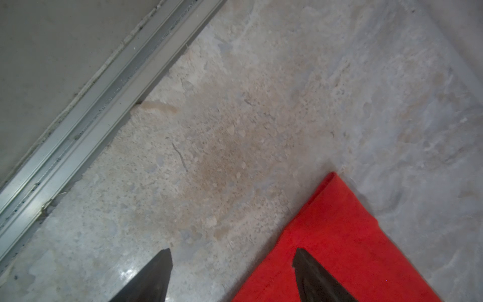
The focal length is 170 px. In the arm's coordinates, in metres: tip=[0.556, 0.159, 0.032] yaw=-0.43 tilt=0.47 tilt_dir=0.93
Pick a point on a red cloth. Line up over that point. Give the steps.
Red cloth: at (332, 228)
Spot straight below the gripper: (230, 238)
Error right in the image ≈ 0.074 m
Error up in the image ≈ 0.003 m
Image right, in the arm's axes = (cos(yaw), sin(yaw)) = (cos(-0.43), sin(-0.43)) = (0.909, -0.417)
Image up, in the arm's axes = (-sin(yaw), cos(yaw)) = (0.417, 0.909)
Move = error right · image right + error up · image up = 0.074 · (0.909, -0.417) + 0.003 · (0.417, 0.909) = (0.069, -0.028) m
Target = tip + move = (0.556, 0.159) + (0.069, -0.028) = (0.625, 0.131) m
Distance to move = √(0.069² + (-0.028)²) = 0.074 m
Lined up before moving (within 0.02 m)? 0.074 ≥ 0.02, so no
